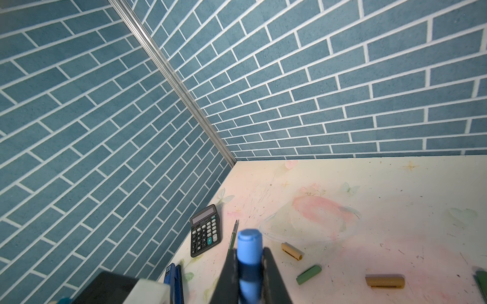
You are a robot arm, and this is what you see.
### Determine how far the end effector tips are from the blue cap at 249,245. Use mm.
19 mm

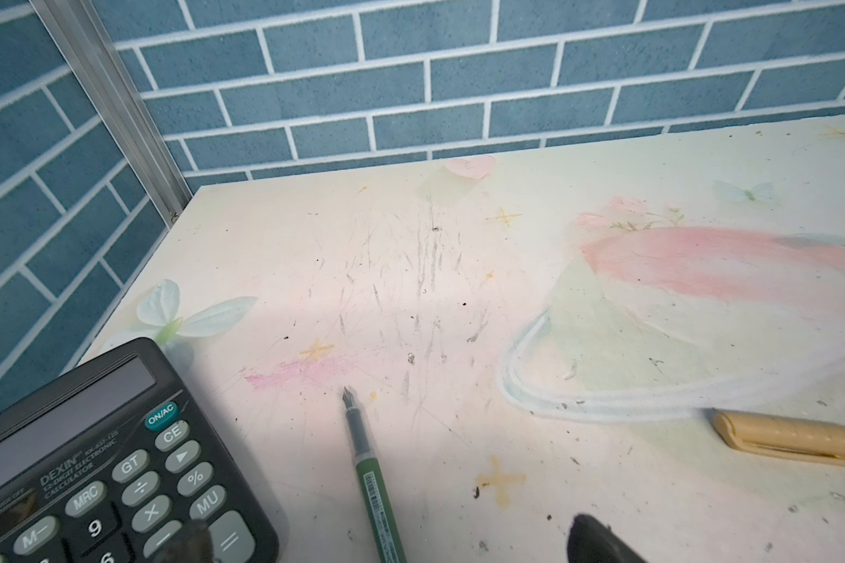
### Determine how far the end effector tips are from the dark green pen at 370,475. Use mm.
89 mm

